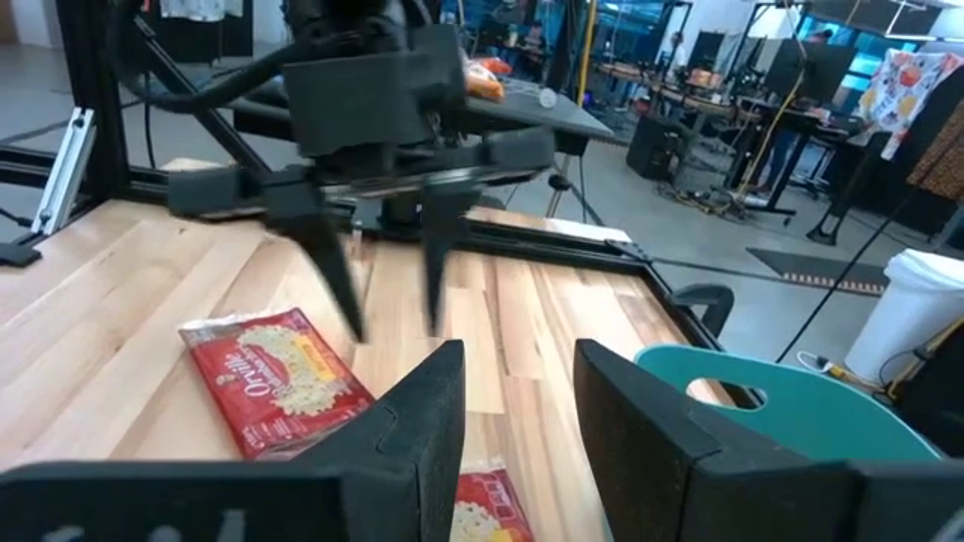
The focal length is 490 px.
### I want to know the distance between the gripper fingertips and the teal basket at <818, 416>. Report lengths in cm. Number only.
34.0

### How far is the red popcorn packet at <289, 393> displaced sideways from the gripper fingers? Report lengths in cm.
left by 15.3

### Forward distance along the approach axis, fingertips to the red popcorn packet at <289, 393>? Report lengths in cm. Number only.
21.5

